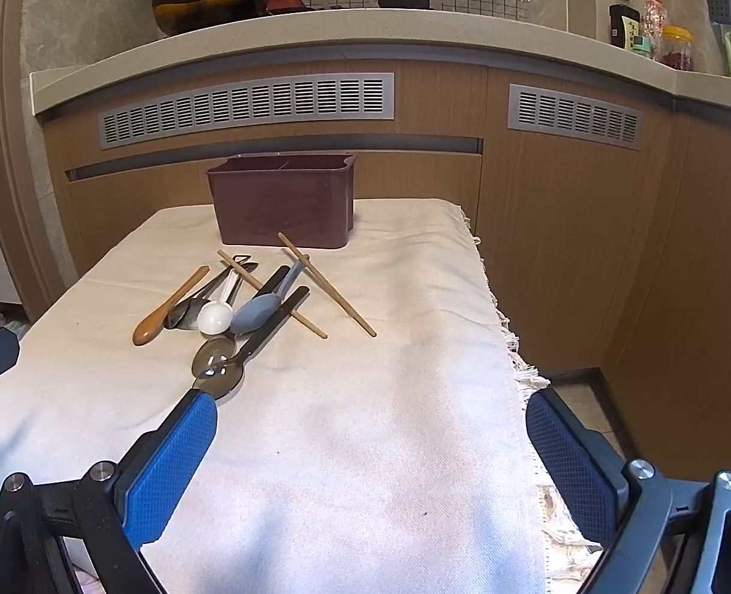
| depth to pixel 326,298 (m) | 0.367 |
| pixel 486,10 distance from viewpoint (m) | 0.832 |
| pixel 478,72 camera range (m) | 0.495 |
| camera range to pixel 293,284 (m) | 0.393 |
